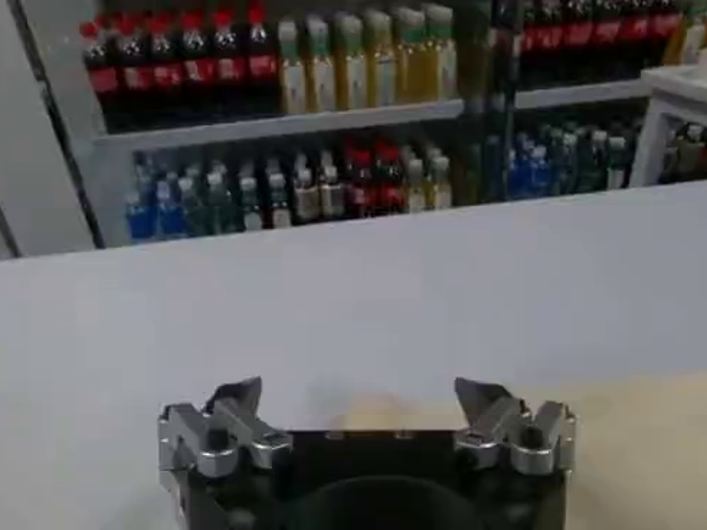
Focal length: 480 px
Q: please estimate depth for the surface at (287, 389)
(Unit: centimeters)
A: 27.2 cm.
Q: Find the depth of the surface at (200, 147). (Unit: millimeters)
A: 1343 mm.
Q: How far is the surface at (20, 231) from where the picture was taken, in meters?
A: 1.767 m.
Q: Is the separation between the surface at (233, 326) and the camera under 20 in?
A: Yes.
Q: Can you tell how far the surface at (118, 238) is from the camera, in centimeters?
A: 118.7 cm.
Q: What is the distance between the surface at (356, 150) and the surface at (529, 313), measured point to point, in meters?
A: 0.981 m.
